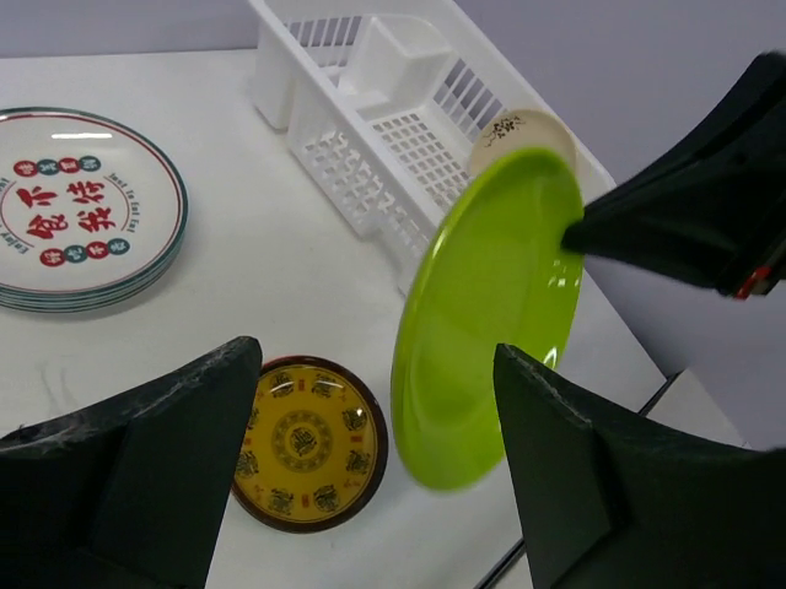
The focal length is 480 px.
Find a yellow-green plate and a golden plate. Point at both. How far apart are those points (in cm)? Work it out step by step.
Yellow-green plate: pixel (495, 281), depth ≈ 22.6 cm
Golden plate: pixel (312, 460), depth ≈ 42.3 cm
Offset across the image ≈ 19.1 cm
Depth offset = 42.3 − 22.6 = 19.7 cm
Distance = √(offset across the image² + depth offset²) = √(19.1² + 19.7²) = 27.4 cm
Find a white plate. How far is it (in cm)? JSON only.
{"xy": [93, 203], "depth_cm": 43.3}
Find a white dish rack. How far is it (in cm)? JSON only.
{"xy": [383, 91], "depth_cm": 65.0}
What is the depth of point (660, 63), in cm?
62.0
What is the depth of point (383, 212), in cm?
52.6
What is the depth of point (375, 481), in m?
0.428
